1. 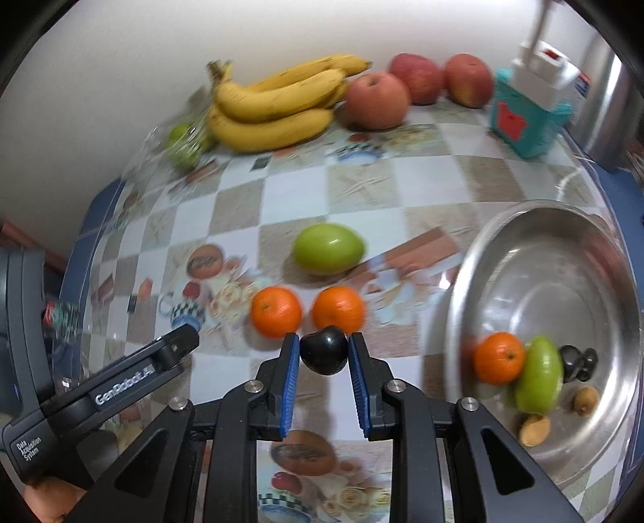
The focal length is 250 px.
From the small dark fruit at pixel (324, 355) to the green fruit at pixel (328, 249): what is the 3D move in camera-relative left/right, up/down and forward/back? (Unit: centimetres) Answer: 0.3 cm to the right, 5.8 cm up, 5.3 cm forward
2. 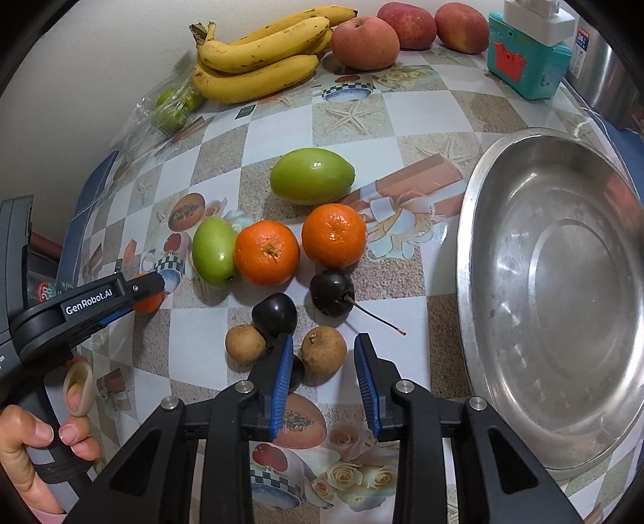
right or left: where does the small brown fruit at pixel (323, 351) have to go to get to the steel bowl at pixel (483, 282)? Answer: right
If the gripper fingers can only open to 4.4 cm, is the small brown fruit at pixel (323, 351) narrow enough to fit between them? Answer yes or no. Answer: yes
